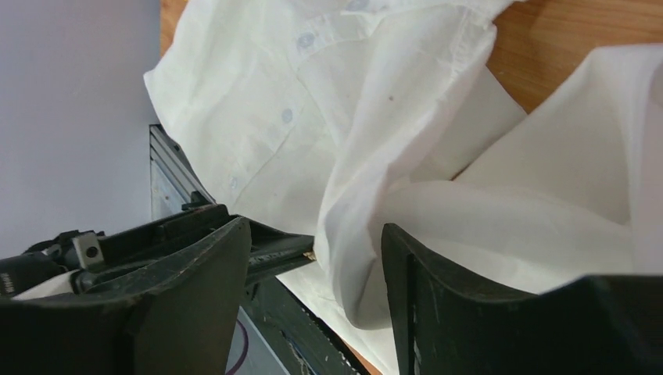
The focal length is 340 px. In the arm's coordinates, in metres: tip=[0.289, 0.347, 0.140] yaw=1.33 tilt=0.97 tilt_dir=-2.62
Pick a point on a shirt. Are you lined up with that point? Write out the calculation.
Shirt: pixel (352, 155)
Where the gripper would land if it went straight down: (332, 219)
Gap right in the picture ≈ -0.006 m (measured parallel to the ground, though from here the point appears right of the landing spot)
Gap up in the picture ≈ 0.027 m
Picture right, in the arm's axes = (cos(yaw), sin(yaw)) = (cos(1.33), sin(1.33)) = (0.238, 0.971)
Picture up, in the arm's axes = (-sin(yaw), cos(yaw)) = (-0.971, 0.238)
Move = gap right × picture right + gap up × picture up = -0.006 × (0.238, 0.971) + 0.027 × (-0.971, 0.238) = (-0.028, 0.001) m
Target = tip + move = (0.289, 0.347) + (-0.028, 0.001) = (0.261, 0.348) m
Length of the move = √((-0.028)² + 0.001²) = 0.028 m
Lined up (within 0.02 m)? 0.028 ≥ 0.02, so no
